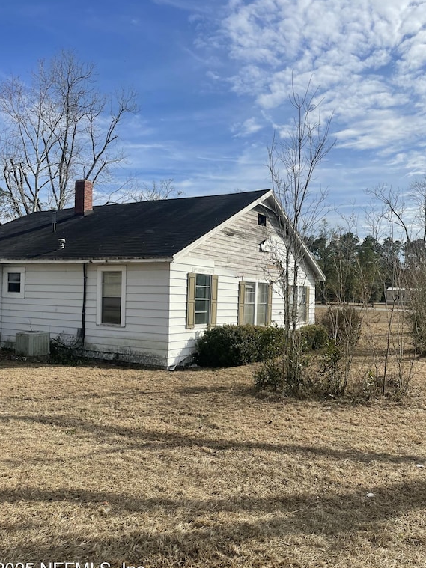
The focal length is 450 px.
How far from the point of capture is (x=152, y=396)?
780 centimetres

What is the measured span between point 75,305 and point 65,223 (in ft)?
14.9

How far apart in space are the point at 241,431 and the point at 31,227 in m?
13.1

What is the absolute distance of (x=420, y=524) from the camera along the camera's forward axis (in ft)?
11.8

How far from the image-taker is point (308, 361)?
806 cm

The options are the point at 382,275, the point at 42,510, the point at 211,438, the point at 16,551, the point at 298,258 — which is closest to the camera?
the point at 16,551

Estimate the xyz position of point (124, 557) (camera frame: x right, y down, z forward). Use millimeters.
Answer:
(-584, 1810, 3013)

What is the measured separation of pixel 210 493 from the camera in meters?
4.04

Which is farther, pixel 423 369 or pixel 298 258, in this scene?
pixel 423 369

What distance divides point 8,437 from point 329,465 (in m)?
3.71

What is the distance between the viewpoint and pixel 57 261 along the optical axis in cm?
1195

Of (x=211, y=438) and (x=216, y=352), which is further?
(x=216, y=352)

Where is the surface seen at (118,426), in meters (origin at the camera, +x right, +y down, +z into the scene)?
(-1.24, 1.87, 5.98)

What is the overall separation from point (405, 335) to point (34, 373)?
13.0m

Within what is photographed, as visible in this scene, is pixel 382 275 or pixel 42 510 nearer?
pixel 42 510

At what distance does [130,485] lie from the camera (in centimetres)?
413

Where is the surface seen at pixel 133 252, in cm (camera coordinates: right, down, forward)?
(-190, -75, 1081)

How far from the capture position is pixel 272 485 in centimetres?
426

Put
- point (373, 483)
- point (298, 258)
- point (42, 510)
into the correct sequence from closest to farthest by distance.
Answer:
point (42, 510)
point (373, 483)
point (298, 258)

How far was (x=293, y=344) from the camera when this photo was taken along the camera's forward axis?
787 centimetres

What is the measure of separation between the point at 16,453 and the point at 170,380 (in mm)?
4612

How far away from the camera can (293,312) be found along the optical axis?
8.06 metres

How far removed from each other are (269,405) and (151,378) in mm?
3089
